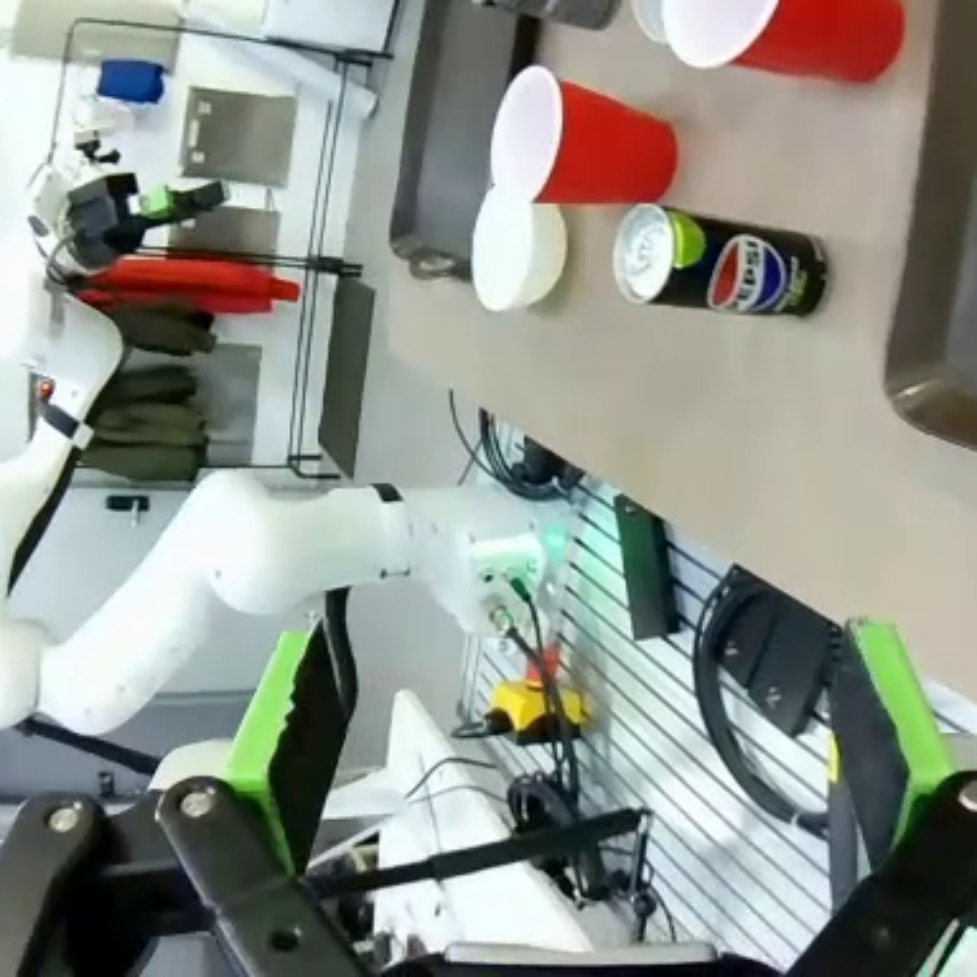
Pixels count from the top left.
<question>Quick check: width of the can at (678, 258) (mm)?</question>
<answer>47 millimeters.</answer>
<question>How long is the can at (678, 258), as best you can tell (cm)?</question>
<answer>12.1 centimeters.</answer>
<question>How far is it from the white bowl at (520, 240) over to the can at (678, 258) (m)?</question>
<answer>0.330 meters.</answer>
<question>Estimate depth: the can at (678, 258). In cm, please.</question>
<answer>45.1 centimeters.</answer>
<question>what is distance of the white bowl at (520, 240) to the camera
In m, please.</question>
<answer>0.761 meters.</answer>
